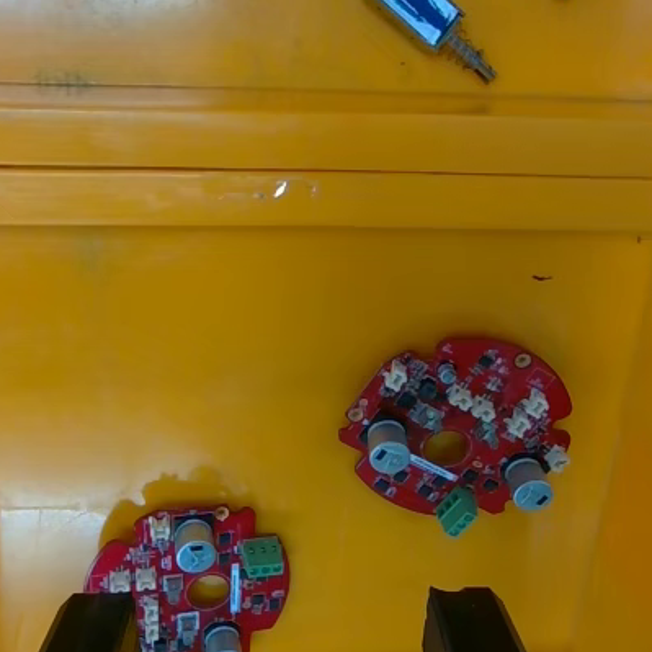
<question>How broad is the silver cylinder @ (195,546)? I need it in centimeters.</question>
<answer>about 1.5 cm</answer>
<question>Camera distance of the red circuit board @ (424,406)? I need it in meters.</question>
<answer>about 0.259 m</answer>
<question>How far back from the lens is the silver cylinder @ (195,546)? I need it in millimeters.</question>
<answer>about 262 mm</answer>
